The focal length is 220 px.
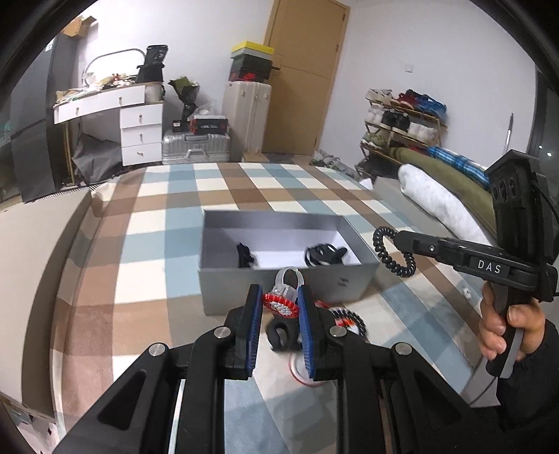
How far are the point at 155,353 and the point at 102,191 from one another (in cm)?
44.1

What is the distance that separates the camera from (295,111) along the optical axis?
2036 millimetres

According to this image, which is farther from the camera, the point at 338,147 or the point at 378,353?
the point at 338,147

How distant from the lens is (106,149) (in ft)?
4.047

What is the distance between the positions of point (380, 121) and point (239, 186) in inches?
56.18

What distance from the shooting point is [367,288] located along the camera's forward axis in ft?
0.879

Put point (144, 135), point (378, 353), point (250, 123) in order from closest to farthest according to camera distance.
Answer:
point (378, 353) → point (144, 135) → point (250, 123)

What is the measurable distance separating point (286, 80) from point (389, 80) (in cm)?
102.2

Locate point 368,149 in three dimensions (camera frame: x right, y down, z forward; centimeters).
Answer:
(73.5, -73.4, 156.8)

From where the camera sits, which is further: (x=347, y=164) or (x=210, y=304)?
(x=347, y=164)

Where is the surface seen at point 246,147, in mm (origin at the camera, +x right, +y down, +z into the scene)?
(-267, -733, 1617)

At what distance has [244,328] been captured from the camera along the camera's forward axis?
8.2 centimetres

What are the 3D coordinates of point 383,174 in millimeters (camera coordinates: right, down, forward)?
(842, -521, 1548)

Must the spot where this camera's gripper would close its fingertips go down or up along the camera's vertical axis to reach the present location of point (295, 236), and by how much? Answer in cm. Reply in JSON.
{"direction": "up", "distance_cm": 3.7}

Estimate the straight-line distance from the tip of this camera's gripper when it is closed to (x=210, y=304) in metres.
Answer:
0.089

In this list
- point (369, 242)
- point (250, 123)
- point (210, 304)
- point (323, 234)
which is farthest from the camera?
point (250, 123)

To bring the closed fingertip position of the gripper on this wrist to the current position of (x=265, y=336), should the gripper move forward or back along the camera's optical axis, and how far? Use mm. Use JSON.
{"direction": "forward", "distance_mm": 61}

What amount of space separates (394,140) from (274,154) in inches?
51.20

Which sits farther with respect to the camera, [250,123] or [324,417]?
[250,123]

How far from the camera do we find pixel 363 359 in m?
0.061

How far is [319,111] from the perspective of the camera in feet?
7.000

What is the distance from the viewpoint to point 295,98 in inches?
76.29

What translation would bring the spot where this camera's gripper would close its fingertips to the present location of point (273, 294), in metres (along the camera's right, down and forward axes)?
(-0.003, -0.004, -0.013)

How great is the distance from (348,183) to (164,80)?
6.021ft

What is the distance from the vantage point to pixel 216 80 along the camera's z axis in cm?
149.6

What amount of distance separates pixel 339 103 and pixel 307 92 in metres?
0.375

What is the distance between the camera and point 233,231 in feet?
0.845
